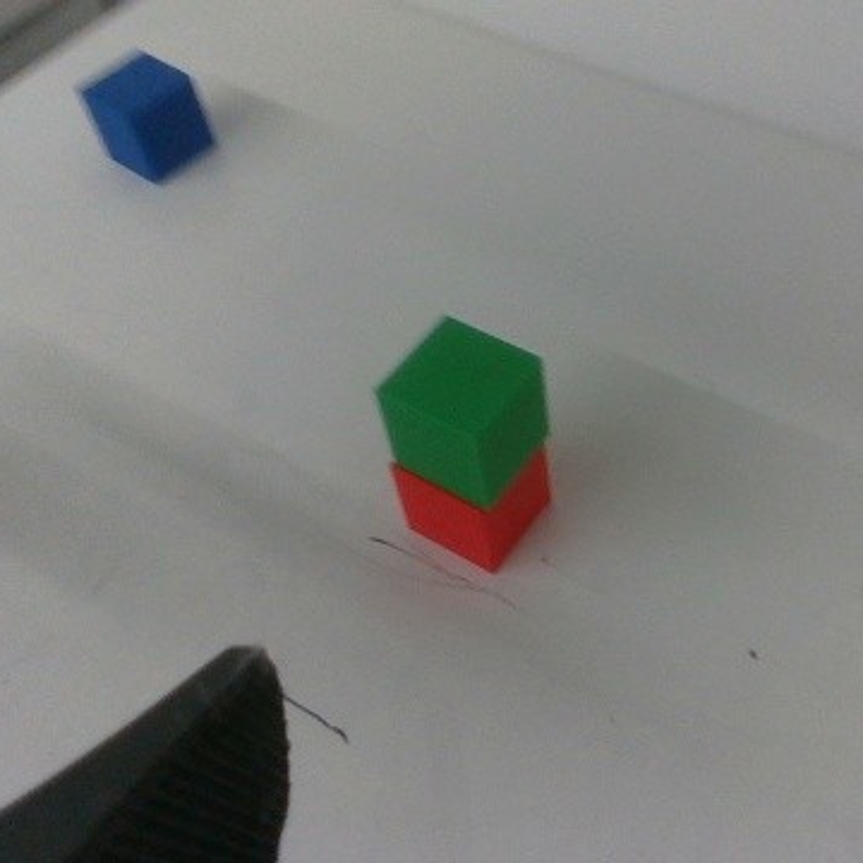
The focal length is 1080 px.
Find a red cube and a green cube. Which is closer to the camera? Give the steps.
Red cube: pixel (478, 518), depth ≈ 45.5 cm
Green cube: pixel (466, 408), depth ≈ 40.4 cm
Compare the depths: 40.4 < 45.5
Closer to the camera: green cube
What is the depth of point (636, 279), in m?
0.61
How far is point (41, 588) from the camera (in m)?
0.51
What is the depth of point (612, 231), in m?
0.63
